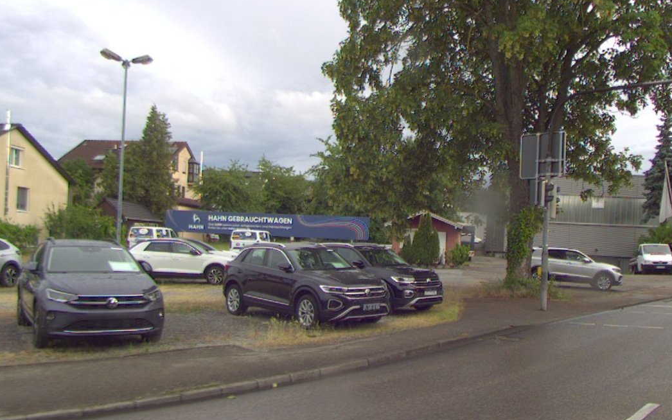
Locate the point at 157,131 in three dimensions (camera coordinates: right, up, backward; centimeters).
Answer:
(-1673, 702, -6040)

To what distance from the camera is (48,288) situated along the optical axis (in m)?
8.72

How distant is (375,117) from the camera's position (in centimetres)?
1735

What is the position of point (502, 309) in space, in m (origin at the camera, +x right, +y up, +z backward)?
(3.99, -2.29, -14.94)

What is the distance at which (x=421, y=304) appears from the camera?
1518 centimetres

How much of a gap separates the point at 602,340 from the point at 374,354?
4.57 meters

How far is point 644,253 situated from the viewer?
41074mm

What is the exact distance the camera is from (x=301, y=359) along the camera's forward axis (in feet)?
27.9

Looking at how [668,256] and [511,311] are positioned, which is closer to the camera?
[511,311]

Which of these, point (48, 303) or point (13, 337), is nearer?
point (48, 303)

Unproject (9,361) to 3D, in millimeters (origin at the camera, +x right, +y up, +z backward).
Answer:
(-3929, -1763, -7613)

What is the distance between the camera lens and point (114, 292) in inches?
350

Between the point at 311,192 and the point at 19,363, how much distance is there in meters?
70.9

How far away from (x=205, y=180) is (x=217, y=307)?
48.9 metres

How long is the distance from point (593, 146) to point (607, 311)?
25.8ft

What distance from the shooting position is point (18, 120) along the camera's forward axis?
43.5 m

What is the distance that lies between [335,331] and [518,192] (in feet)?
31.4

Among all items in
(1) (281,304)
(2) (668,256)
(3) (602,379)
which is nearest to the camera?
(3) (602,379)

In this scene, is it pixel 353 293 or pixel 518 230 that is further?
pixel 518 230

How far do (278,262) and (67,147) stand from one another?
64334 mm

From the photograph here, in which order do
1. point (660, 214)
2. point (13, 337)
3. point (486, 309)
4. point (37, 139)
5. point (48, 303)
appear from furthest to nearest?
point (660, 214)
point (37, 139)
point (486, 309)
point (13, 337)
point (48, 303)

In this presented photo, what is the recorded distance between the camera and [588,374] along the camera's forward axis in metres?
8.08

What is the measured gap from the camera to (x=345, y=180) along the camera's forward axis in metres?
17.3
